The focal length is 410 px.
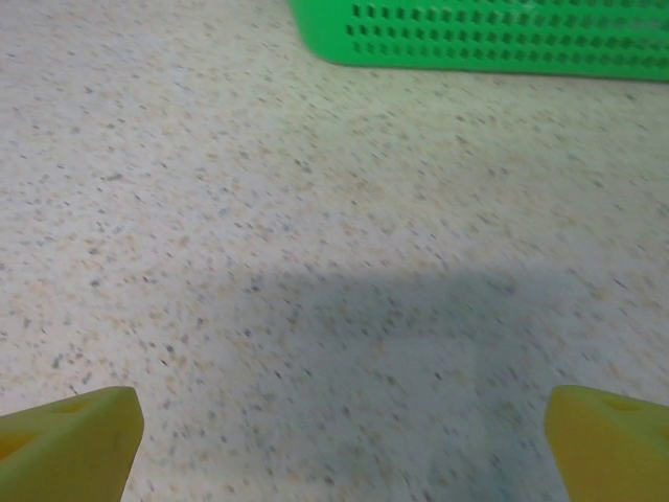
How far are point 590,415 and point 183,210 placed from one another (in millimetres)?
183

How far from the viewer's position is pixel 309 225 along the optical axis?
0.196 metres

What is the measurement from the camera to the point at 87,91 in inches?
9.62

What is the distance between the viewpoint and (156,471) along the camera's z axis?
0.488 feet

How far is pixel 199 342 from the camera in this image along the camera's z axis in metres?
0.171

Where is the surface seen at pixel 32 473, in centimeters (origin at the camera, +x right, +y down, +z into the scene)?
(-4.7, 3.4, 6.3)

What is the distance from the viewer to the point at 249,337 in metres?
0.171

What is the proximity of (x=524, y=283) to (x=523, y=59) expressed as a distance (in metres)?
0.128

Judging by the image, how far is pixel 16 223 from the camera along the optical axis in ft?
0.660

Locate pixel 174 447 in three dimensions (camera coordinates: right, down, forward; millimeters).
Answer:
(-61, 72, 152)

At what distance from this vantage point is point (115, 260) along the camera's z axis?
19.0 centimetres

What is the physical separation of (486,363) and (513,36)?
0.163 meters

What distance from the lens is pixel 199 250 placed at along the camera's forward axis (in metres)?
0.191

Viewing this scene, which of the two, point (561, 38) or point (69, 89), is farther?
point (69, 89)

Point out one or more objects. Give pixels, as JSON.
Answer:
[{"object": "green mesh basket wall", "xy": [502, 37]}]

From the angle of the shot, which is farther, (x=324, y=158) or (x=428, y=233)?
(x=324, y=158)

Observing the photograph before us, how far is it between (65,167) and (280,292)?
0.463ft

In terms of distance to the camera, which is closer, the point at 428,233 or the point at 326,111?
the point at 428,233
